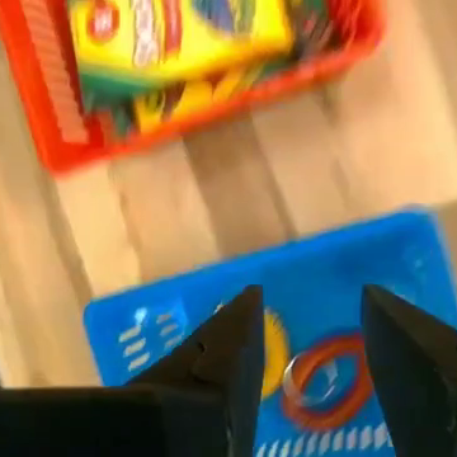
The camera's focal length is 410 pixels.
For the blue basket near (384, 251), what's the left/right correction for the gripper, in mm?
right 39 mm
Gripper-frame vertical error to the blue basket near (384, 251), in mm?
down 25 mm
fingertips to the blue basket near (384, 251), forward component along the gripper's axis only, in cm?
8.9 cm
